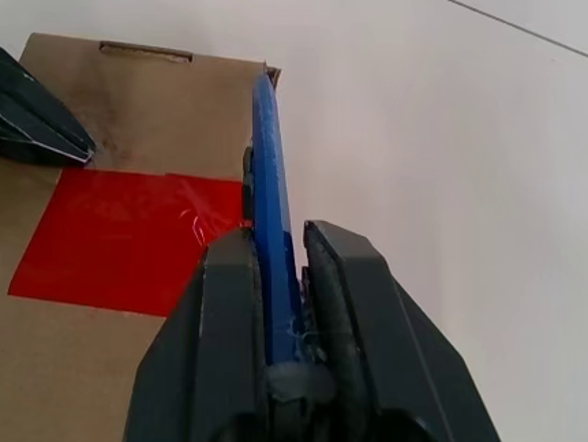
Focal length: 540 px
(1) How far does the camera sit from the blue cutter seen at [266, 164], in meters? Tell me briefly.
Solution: The blue cutter seen at [266, 164] has a depth from the camera of 0.103 m.
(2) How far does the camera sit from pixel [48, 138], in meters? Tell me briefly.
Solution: Pixel [48, 138] has a depth from the camera of 0.149 m.
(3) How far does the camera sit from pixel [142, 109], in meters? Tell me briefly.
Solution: Pixel [142, 109] has a depth from the camera of 0.168 m.
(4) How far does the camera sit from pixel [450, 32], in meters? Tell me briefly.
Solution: Pixel [450, 32] has a depth from the camera of 0.276 m.
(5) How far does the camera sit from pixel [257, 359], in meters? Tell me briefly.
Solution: Pixel [257, 359] has a depth from the camera of 0.063 m.
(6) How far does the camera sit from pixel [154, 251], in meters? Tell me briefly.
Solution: Pixel [154, 251] has a depth from the camera of 0.146 m.
